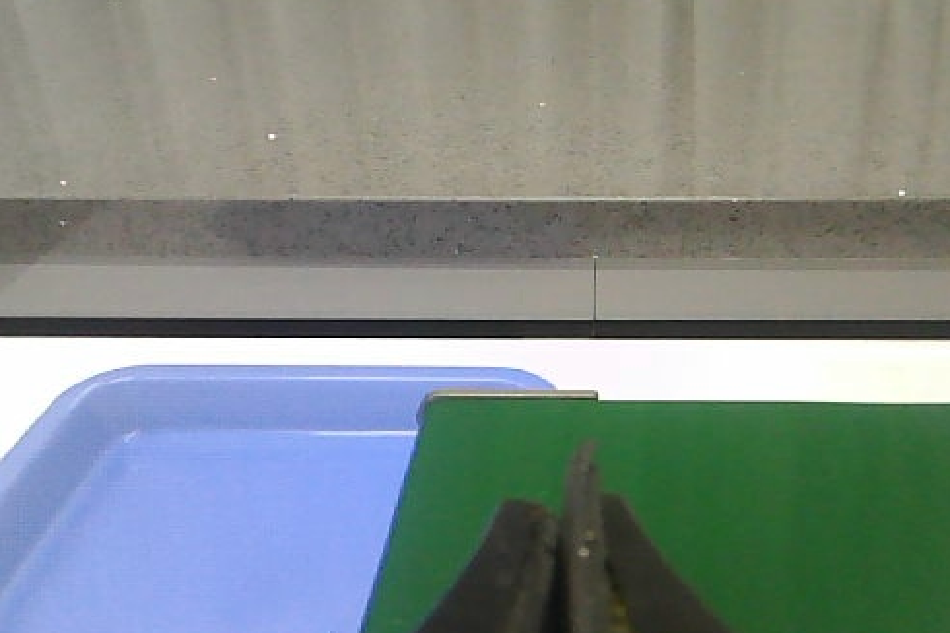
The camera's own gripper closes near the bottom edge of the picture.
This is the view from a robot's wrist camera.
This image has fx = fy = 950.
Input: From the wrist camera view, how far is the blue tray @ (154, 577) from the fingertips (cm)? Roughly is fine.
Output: 36 centimetres
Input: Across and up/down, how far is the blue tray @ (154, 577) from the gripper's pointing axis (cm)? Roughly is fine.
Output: left: 17 centimetres, then down: 17 centimetres
